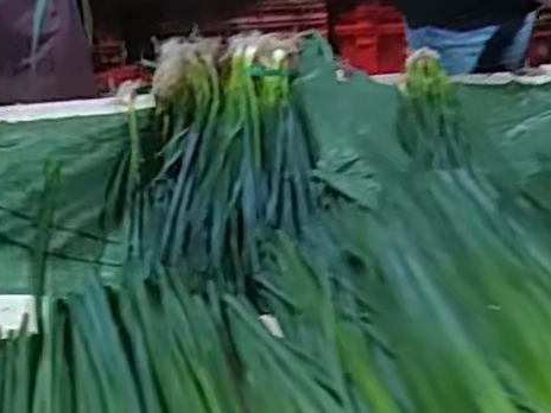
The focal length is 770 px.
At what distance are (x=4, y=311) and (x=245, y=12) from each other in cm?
198.0

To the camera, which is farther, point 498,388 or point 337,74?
point 337,74

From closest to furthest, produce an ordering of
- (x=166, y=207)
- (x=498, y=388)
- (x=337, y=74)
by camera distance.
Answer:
(x=498, y=388)
(x=166, y=207)
(x=337, y=74)

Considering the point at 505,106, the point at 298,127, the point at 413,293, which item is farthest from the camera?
the point at 505,106

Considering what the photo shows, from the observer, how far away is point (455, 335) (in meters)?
0.578

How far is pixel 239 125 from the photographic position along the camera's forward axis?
3.552 feet

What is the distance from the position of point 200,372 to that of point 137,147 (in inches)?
20.90

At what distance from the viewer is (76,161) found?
115.0cm

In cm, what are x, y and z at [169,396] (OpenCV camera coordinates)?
(-9.3, 16.7, 67.9)

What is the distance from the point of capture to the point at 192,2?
8.584 feet

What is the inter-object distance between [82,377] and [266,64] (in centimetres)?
73.2

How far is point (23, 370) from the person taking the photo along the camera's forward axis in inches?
29.31

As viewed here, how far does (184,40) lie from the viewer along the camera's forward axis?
136.6 centimetres

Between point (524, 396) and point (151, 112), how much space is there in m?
0.877

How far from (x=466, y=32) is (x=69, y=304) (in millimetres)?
1091

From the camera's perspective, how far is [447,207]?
2.381ft

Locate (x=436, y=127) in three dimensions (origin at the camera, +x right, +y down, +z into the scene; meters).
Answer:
(0.238, -0.117, 1.133)

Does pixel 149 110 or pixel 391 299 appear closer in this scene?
pixel 391 299

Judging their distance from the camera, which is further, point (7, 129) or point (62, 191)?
point (7, 129)

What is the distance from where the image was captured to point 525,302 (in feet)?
1.907

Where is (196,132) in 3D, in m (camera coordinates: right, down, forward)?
(-0.113, -0.107, 1.110)

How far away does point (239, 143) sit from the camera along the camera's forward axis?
105.3 centimetres

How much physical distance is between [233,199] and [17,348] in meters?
0.309
